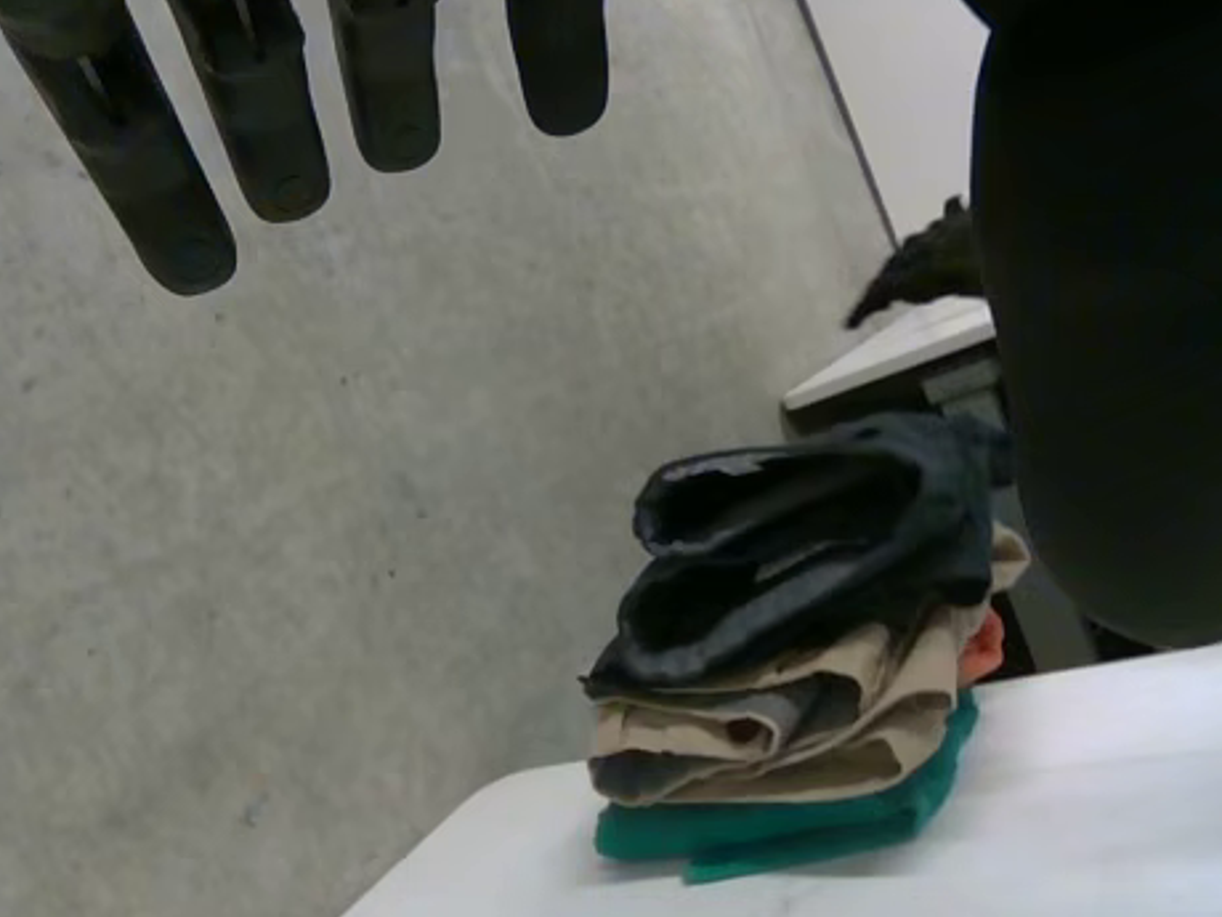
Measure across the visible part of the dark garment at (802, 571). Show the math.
Physical span ~ 11.1 cm
Opposite edges: (774, 447), (819, 644)
Apparent span = sqrt((819 - 774)**2 + (644 - 447)**2) = 202 px
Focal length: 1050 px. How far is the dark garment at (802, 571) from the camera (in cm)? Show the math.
Distance = focal length * physical span / apparent span = 1050 * 11.1 / 202 = 57.7 cm
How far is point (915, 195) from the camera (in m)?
2.47
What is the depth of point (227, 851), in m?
0.73
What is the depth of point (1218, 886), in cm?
42.8
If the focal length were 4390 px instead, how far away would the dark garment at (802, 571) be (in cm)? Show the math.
Distance = focal length * physical span / apparent span = 4390 * 11.1 / 202 = 241.2 cm
